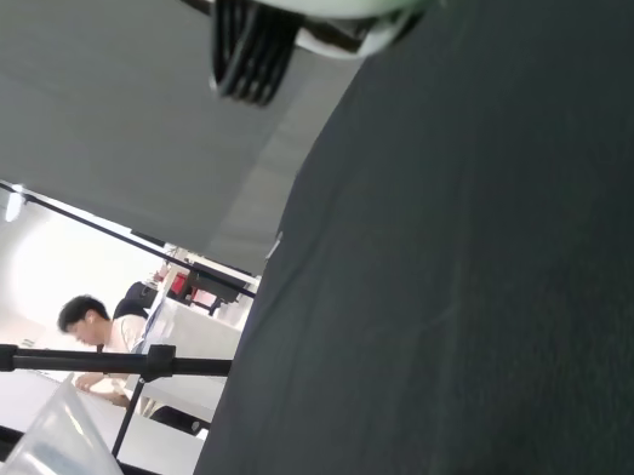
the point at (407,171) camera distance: 0.468 meters.
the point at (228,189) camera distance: 1.488 meters.
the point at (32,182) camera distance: 1.566 meters.
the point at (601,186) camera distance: 0.239 meters.
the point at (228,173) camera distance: 1.452 meters.
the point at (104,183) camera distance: 1.535 meters.
